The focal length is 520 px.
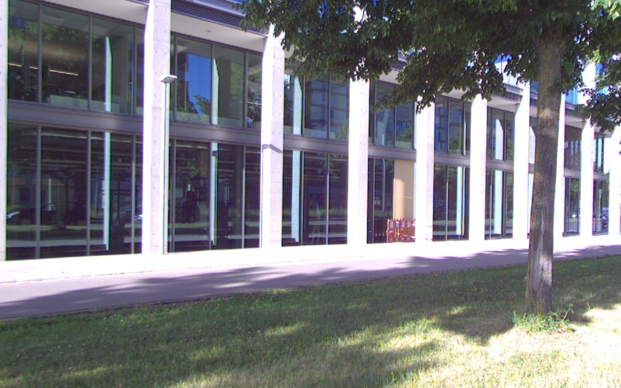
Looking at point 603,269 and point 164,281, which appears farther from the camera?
point 603,269

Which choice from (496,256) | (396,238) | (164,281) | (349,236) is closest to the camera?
(164,281)

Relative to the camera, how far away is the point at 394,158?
73.8ft

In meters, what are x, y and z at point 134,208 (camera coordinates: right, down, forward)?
(-5.23, 0.43, 15.91)

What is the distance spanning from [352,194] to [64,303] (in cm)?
1234

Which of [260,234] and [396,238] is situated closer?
[260,234]

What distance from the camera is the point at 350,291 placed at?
9.12 metres

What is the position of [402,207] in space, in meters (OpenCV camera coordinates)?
(4.12, 0.59, 22.91)

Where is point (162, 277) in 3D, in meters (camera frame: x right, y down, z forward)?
(-2.83, 1.55, 10.16)

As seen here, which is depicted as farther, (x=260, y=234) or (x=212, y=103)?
(x=212, y=103)

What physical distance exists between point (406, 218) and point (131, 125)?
11990mm

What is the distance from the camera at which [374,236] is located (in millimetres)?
22001

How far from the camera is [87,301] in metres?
7.95

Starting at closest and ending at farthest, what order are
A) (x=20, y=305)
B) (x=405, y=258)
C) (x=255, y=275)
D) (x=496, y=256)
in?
(x=20, y=305) → (x=255, y=275) → (x=405, y=258) → (x=496, y=256)

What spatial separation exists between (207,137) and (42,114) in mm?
4783

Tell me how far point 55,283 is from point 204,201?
25.7ft

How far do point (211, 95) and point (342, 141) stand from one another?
564cm

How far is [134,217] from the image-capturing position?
52.2 feet

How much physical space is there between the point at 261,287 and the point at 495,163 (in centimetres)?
2074

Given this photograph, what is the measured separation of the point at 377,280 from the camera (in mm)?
10545

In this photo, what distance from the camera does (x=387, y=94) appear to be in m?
8.82

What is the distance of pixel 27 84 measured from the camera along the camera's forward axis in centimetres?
2461

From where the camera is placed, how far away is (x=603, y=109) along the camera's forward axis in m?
13.7
